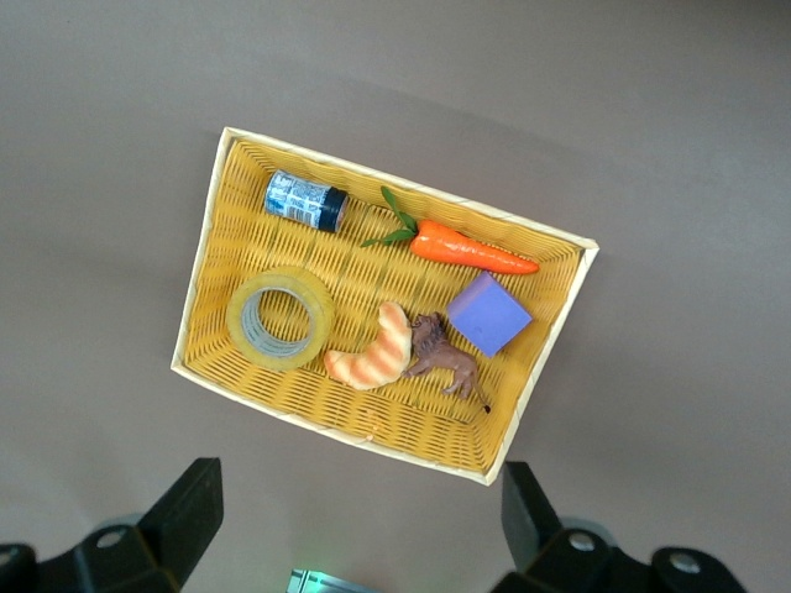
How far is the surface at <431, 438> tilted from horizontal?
approx. 62 degrees
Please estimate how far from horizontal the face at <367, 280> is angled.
approx. 1 degree
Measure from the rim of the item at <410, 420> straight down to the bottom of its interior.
approx. 6.5 centimetres
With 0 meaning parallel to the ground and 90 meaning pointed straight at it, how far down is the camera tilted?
approx. 77 degrees
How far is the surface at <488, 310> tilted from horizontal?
approx. 2 degrees
